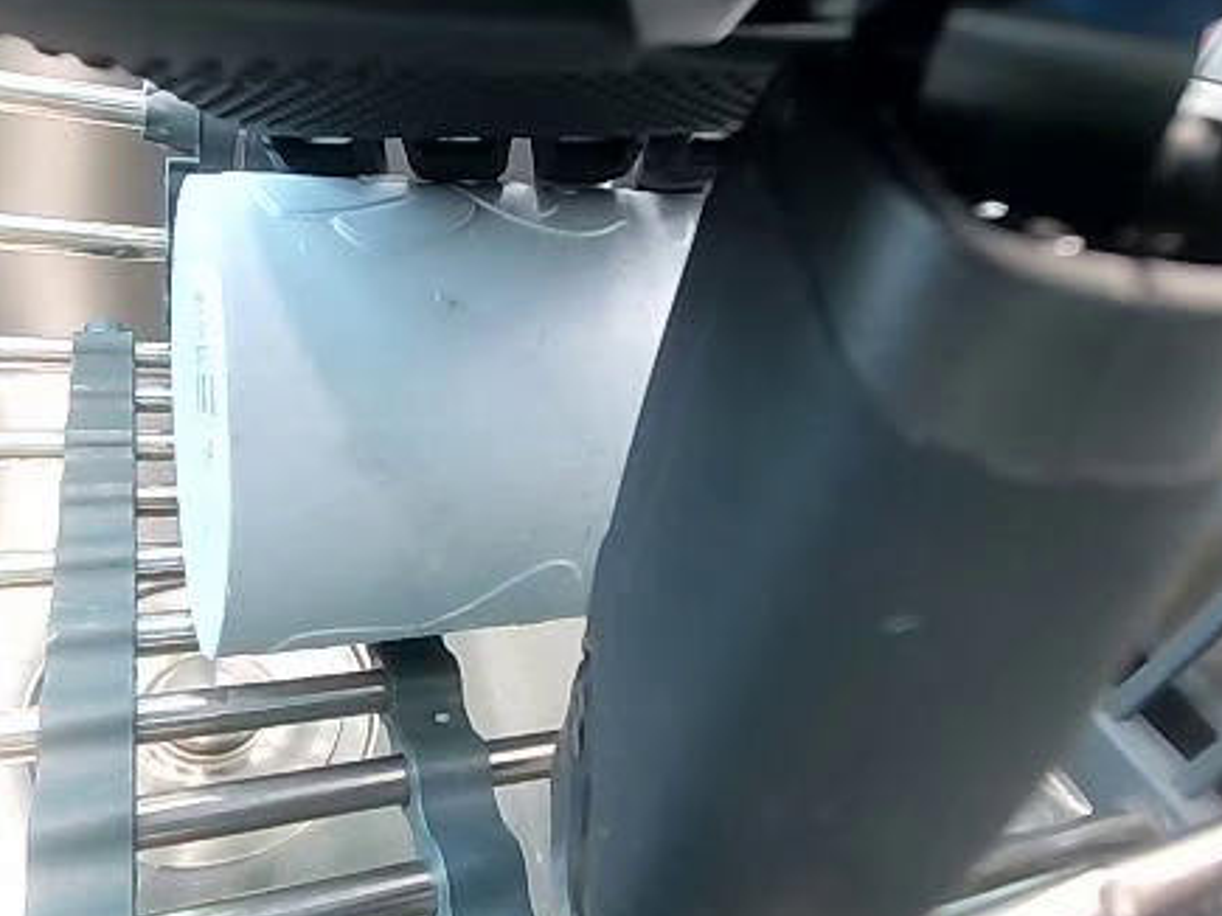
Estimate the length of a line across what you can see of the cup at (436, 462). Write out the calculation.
True size ≈ 5.3 cm
Opposite edges: (436, 186), (436, 633)
Apparent size = 633 - 186 = 447 px
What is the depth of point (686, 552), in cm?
6.3
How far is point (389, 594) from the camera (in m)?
0.096
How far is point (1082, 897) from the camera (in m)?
0.077
